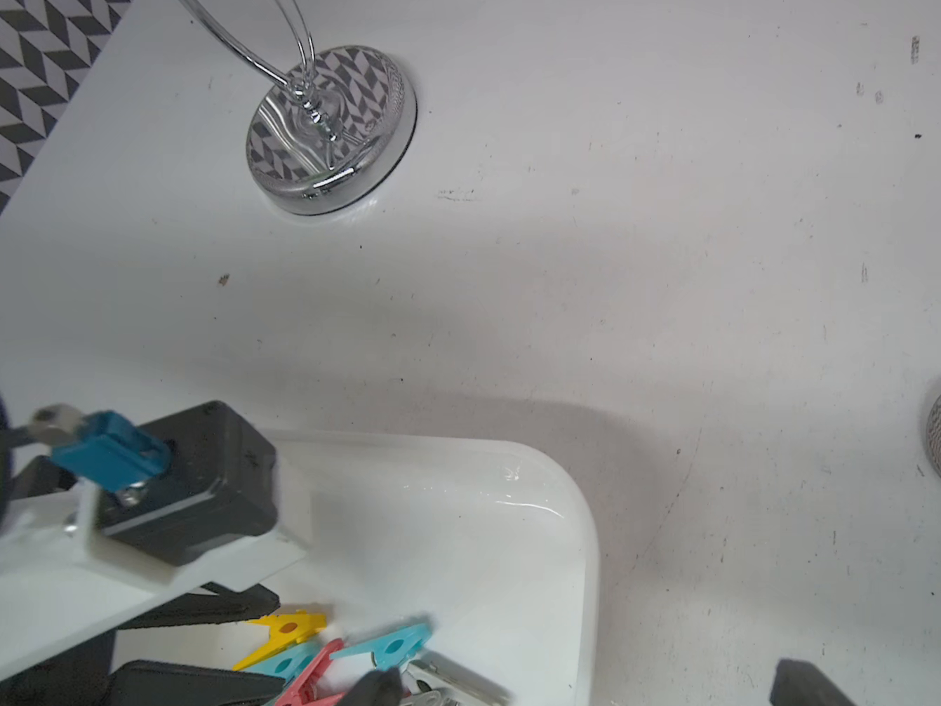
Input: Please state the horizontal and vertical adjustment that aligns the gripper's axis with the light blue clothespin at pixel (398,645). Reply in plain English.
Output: To line the gripper up with the light blue clothespin at pixel (398,645) in its own frame, it should move 84 mm left and 132 mm down.
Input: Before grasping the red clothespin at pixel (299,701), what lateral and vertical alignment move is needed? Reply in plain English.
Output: To point right at the red clothespin at pixel (299,701), I need to shift 135 mm left and 154 mm down.
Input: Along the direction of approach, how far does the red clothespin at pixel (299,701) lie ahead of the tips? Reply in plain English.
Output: Moving straight along its axis, the tool tip reaches the level of the red clothespin at pixel (299,701) after 96 mm.
